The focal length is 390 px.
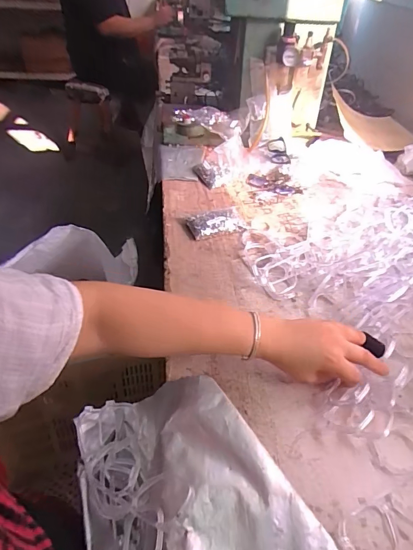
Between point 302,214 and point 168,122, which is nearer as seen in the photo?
point 302,214

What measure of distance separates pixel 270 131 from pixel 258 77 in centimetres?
16.0

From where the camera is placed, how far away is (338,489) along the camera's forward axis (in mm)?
440

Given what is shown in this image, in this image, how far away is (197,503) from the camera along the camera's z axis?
40.5 centimetres

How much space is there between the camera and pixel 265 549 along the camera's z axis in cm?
38.3

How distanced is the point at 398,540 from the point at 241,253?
19.80 inches

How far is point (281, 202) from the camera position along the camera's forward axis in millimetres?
932

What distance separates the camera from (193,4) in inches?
37.92

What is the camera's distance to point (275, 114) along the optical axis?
3.557 ft

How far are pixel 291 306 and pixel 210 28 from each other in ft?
2.713

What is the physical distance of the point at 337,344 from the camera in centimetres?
49.0

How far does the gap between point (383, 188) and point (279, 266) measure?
0.463m

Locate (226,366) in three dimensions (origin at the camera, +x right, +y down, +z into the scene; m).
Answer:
(0.029, 0.131, 0.563)

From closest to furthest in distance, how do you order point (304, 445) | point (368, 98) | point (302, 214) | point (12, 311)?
point (12, 311) < point (304, 445) < point (302, 214) < point (368, 98)

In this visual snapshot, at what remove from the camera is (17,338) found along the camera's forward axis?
0.300 m

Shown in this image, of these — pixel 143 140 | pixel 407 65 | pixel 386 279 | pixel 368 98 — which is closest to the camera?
pixel 386 279

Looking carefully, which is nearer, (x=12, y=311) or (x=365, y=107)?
(x=12, y=311)

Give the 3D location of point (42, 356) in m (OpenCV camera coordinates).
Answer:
(-0.132, 0.066, 0.324)

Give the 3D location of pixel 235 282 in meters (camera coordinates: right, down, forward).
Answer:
(0.053, 0.014, 0.702)

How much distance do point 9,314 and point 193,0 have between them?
0.977 meters

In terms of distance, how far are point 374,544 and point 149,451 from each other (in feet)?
0.914

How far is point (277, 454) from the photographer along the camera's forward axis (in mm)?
465
